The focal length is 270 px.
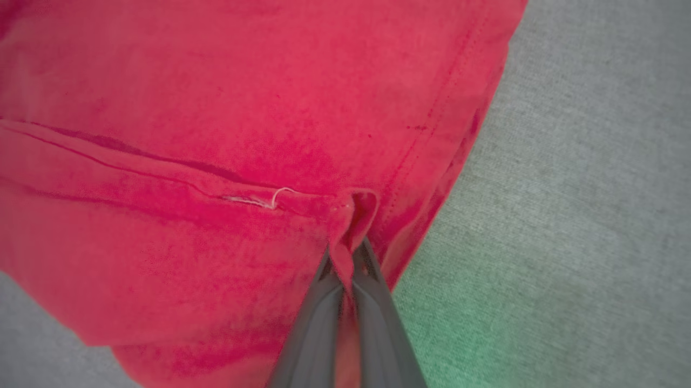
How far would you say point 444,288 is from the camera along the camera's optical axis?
10.8 centimetres

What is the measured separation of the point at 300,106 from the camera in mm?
119

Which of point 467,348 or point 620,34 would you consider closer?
point 467,348

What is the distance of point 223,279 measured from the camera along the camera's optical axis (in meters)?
0.107

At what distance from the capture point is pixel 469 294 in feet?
0.350

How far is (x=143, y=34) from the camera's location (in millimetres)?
130

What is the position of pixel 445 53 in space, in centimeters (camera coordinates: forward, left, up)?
(11.8, -4.5, 6.3)

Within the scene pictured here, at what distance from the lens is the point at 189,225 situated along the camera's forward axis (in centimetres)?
11.2

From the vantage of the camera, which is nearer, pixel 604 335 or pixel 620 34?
pixel 604 335

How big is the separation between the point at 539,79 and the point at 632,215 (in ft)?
0.235

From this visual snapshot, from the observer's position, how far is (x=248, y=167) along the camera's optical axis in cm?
11.5

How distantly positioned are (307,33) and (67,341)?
18.6cm

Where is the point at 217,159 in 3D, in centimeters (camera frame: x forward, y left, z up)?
(11.7, 5.6, 1.6)

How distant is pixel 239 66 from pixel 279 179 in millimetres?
59

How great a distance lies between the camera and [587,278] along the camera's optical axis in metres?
0.106

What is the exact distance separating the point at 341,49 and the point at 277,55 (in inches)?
1.18
